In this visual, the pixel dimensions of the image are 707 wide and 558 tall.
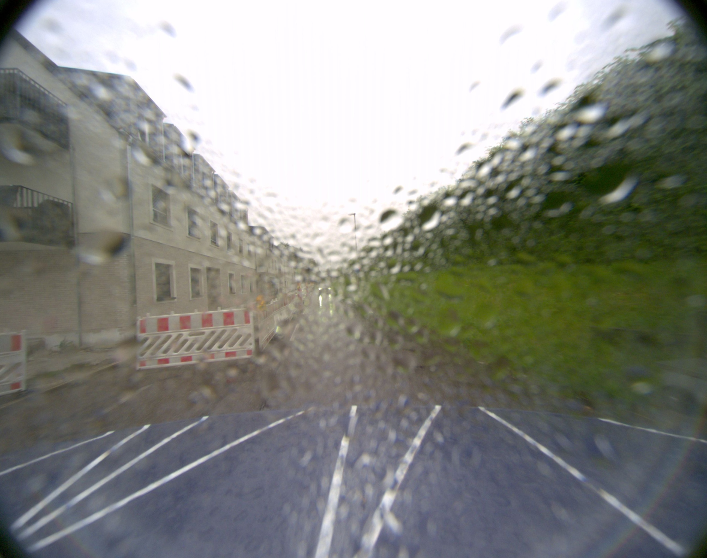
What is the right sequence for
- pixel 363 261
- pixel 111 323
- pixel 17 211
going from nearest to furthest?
pixel 17 211 → pixel 111 323 → pixel 363 261

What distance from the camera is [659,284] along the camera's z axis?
4489mm

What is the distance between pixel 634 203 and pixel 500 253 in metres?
4.23

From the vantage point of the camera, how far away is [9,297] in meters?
6.96

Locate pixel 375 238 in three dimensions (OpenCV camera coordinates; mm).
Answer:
(2325, -4898, 28241)

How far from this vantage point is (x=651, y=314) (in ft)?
12.9

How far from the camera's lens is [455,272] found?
11.1 m

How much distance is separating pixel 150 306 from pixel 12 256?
341 centimetres

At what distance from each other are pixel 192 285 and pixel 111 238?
4.72 m

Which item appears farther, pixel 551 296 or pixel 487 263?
pixel 487 263

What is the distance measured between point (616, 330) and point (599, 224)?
3366 millimetres

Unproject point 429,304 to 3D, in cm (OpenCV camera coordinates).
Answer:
(292, 88, 968)

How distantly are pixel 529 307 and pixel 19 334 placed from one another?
13.4m

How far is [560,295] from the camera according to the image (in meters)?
5.46

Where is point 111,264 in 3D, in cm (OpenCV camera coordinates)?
(-716, -51, 732)

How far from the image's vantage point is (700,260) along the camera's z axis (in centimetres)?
471

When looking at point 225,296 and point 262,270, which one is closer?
point 225,296

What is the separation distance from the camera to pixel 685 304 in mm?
3810

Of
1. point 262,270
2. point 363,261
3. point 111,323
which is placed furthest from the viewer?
point 363,261

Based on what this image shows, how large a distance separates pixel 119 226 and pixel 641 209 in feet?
43.3

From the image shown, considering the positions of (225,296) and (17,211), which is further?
(225,296)

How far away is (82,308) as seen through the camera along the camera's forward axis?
23.6 ft

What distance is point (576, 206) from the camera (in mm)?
6388
